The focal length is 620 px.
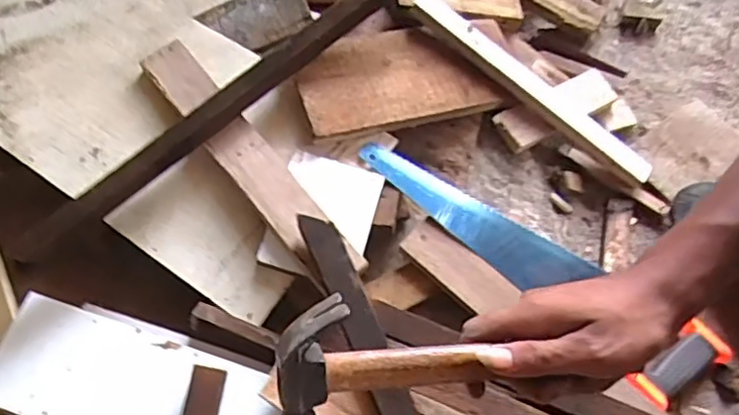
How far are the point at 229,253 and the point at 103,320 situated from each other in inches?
5.71

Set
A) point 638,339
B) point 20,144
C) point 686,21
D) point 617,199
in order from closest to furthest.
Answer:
point 638,339
point 20,144
point 617,199
point 686,21

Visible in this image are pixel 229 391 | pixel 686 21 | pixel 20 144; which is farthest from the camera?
pixel 686 21

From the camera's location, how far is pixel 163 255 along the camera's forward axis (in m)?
0.622

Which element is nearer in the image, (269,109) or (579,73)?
(269,109)

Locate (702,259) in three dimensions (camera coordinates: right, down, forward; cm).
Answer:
(19.2, 3.2, 38.6)

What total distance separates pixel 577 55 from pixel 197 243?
558 millimetres

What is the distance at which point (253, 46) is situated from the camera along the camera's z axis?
74.7cm

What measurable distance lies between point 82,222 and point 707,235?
55.1 cm

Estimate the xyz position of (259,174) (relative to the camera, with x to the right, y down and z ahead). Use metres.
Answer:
(-0.116, -0.033, 0.638)

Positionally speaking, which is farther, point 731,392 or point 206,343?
point 731,392

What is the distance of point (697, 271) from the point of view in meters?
0.385

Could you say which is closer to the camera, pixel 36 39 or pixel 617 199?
pixel 36 39

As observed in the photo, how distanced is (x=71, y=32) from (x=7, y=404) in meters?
0.426

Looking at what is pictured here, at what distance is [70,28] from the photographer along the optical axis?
71.6cm

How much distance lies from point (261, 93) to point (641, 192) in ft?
1.520

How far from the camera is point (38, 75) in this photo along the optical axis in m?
0.684

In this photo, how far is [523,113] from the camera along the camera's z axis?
2.560 feet

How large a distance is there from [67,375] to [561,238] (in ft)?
1.856

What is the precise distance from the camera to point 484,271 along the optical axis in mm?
668

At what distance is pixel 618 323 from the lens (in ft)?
1.242

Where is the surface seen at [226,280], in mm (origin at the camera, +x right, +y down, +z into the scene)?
(-149, 76, 626)

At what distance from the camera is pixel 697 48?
0.900m
